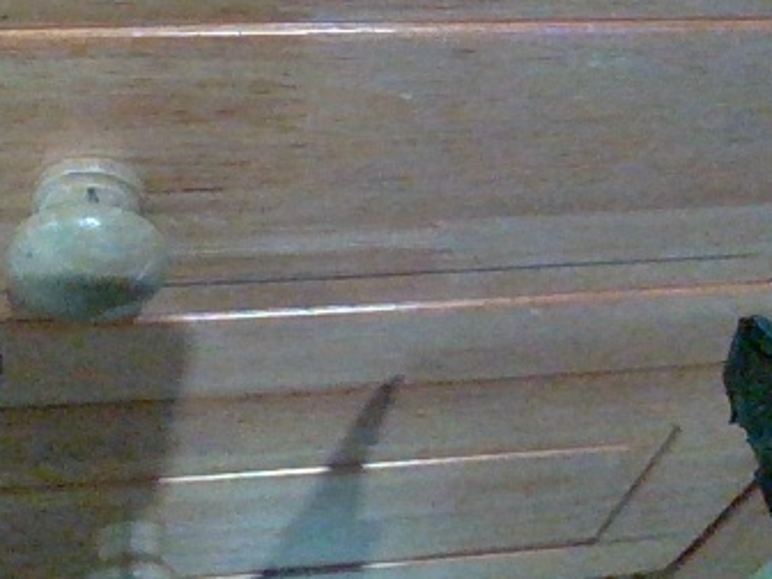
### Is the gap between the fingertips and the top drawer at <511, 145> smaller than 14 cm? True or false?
True

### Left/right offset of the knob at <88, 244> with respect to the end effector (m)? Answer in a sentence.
Laterally, the knob at <88, 244> lies away from the gripper tips by 0.036 m to the left.

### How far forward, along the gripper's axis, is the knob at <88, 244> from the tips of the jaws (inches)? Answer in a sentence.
Along the tool axis, the knob at <88, 244> sits beyond the tool tip by 1.2 in.

